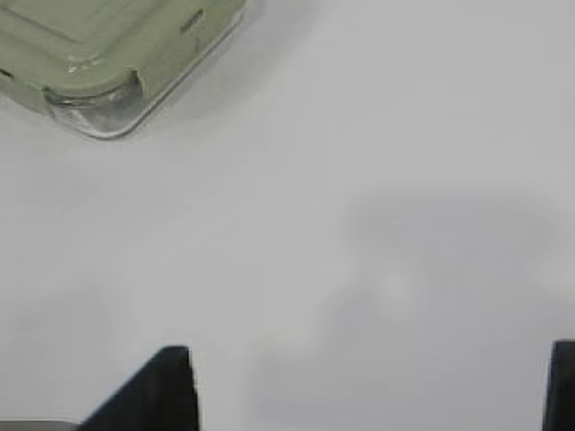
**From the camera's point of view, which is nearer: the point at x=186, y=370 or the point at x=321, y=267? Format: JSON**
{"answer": "point at x=186, y=370"}

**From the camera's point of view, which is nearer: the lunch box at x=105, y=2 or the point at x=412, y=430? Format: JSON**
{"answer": "point at x=412, y=430"}

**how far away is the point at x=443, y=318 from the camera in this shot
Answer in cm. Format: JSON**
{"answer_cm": 37.4}

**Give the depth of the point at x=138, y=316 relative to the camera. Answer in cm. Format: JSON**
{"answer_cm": 39.1}

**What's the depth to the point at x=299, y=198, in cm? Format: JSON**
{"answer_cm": 42.0}

